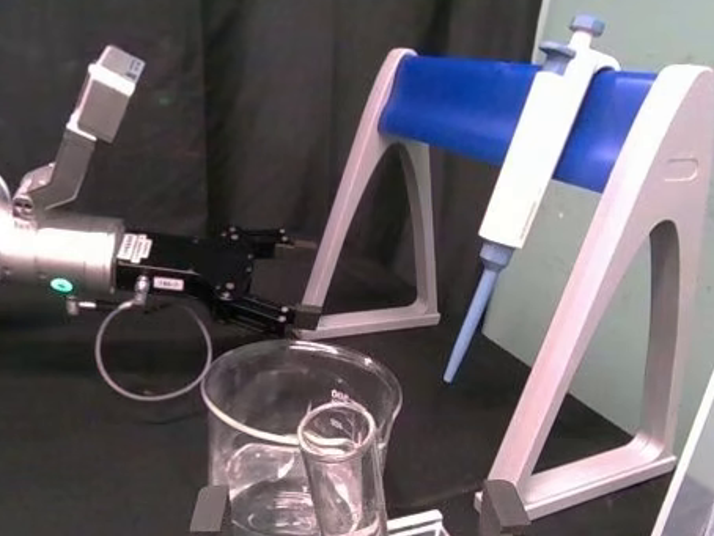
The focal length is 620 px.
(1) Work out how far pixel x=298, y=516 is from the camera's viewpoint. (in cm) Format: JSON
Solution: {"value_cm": 25.8}
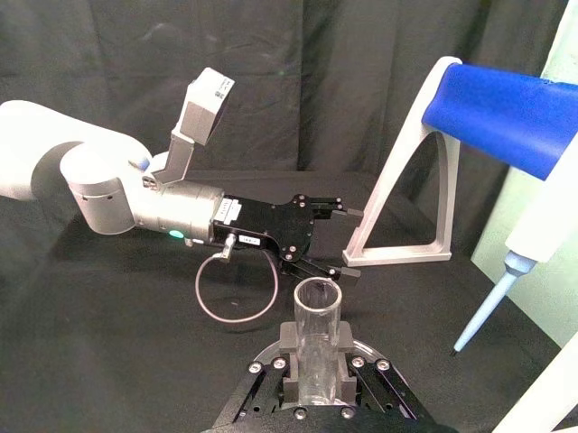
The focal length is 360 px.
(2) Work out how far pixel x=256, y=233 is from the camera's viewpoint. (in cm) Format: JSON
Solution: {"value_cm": 34.6}
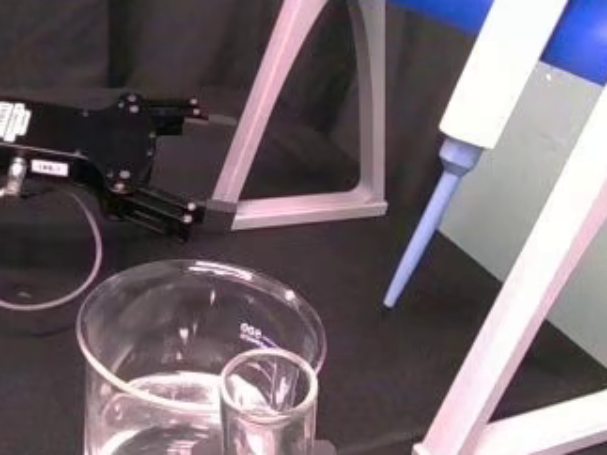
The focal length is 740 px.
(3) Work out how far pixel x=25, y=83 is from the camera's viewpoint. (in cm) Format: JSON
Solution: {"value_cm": 84.2}
